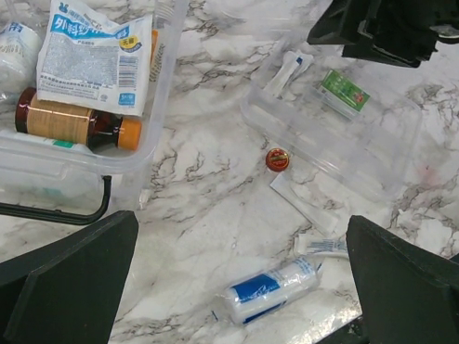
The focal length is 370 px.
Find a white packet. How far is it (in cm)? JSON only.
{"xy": [93, 57], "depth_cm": 31.8}
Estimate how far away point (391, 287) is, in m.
0.101
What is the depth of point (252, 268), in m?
0.349
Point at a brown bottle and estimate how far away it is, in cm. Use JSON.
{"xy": [56, 121], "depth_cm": 30.5}
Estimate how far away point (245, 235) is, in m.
0.360
